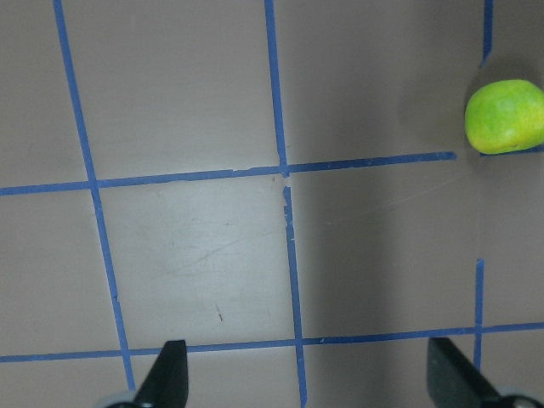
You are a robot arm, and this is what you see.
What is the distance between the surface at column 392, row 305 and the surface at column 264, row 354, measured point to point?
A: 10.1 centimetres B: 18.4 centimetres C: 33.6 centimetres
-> B
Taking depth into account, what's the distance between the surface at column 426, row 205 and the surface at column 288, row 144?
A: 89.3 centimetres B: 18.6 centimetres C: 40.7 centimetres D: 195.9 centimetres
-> B
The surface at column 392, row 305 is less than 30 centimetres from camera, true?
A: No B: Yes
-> A
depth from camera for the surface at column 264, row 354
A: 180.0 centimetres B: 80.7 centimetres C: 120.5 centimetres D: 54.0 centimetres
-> D
